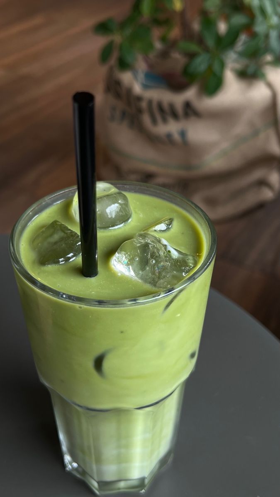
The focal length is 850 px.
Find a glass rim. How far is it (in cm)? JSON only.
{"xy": [112, 302], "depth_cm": 35.9}
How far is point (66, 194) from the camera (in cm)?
43.6
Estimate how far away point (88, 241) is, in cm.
36.6
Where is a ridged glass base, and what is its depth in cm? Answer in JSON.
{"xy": [118, 442], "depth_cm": 44.6}
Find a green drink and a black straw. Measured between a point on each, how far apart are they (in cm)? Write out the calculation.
Green drink: at (115, 329), depth ≈ 37.1 cm
Black straw: at (86, 179), depth ≈ 34.9 cm
Difference in the image plane ≈ 6.5 cm
Depth difference = 37.1 − 34.9 = 2.2 cm
Total distance = √(difference in the image plane² + depth difference²) = √(6.5² + 2.2²) = 6.9 cm
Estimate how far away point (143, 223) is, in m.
0.42
